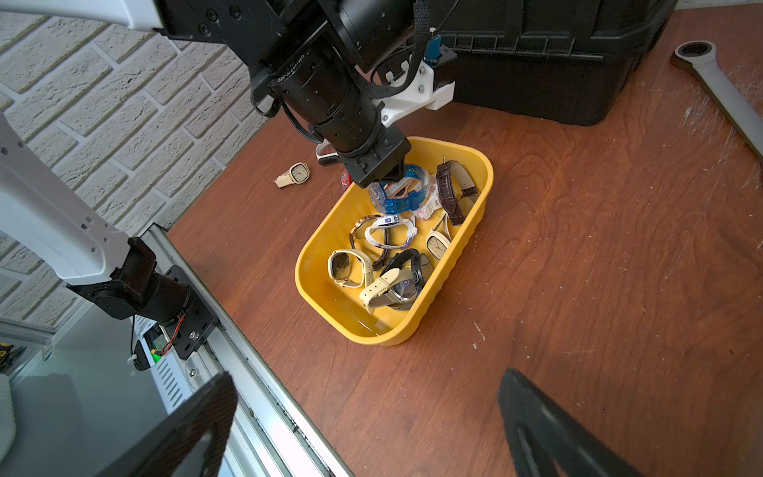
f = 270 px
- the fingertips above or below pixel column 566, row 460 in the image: Above.
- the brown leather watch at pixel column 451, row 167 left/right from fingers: 0.09 meters right.
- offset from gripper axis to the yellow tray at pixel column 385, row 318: 0.02 meters right / 0.14 meters down.
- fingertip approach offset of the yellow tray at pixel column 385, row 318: 0.18 meters.
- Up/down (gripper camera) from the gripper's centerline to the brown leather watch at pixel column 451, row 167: Up.
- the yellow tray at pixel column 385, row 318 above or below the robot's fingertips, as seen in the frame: Above.
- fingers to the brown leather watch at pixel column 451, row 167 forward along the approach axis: 0.26 meters.
